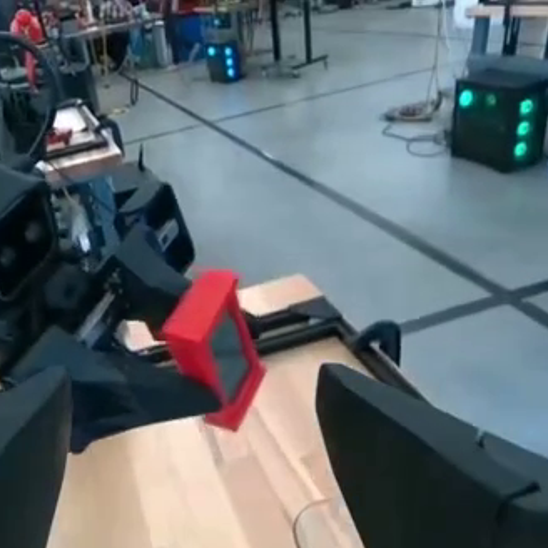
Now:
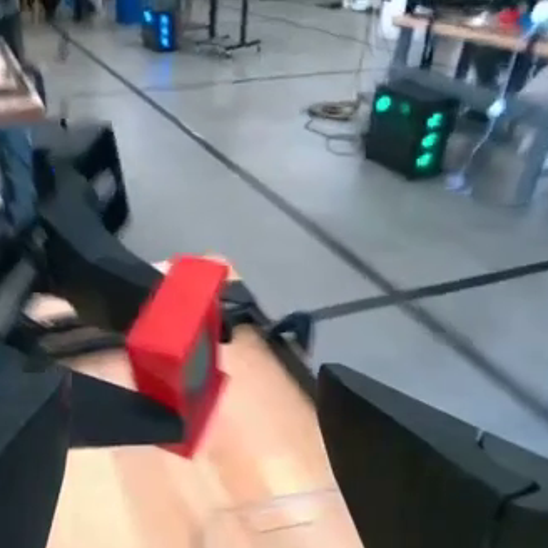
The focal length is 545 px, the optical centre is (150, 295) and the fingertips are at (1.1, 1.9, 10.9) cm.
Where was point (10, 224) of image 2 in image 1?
[99, 263]
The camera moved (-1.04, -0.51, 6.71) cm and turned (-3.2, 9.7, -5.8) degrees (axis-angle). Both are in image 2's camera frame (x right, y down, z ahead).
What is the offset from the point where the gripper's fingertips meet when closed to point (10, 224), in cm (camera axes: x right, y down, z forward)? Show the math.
Same point in image 1: (99, 263)
Lens distortion: small
With the camera's turn undone = (99, 263) rotated by (3.2, -9.7, 5.8) degrees = (8, 221)
Shift in y = 221 − 224 = -3 px, too small to triangulate
Depth ≈ 20.9 cm
Right of the camera = (x − centre x) × depth / focal length = (10 − 150) × 20.9 / 545 = -5.4 cm
Down from the camera = (y − centre y) × depth / focal length = (224 − 295) × 20.9 / 545 = -2.7 cm
Offset = (right, down, depth) − fingertips = (-5.4, -2.7, 20.9) − (1.1, 1.9, 10.9) = (-6.5, -4.6, 10.0) cm
Between the fingers? no
